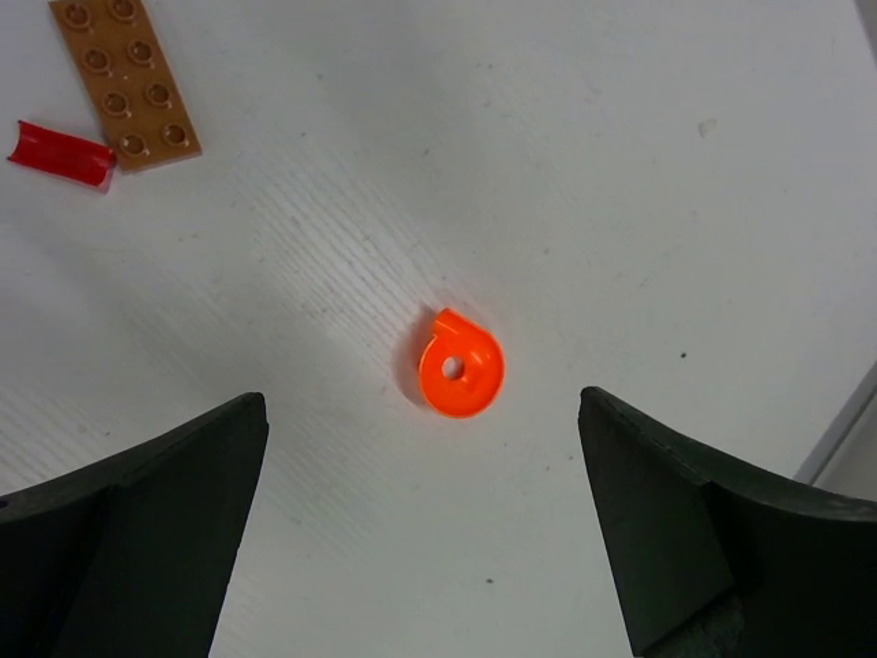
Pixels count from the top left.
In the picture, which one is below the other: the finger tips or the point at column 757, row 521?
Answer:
the point at column 757, row 521
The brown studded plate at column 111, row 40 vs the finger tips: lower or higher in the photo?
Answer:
higher
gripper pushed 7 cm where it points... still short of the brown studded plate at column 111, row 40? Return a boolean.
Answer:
true
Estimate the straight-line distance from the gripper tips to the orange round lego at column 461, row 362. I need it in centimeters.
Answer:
12.5
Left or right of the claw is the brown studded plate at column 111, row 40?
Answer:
left
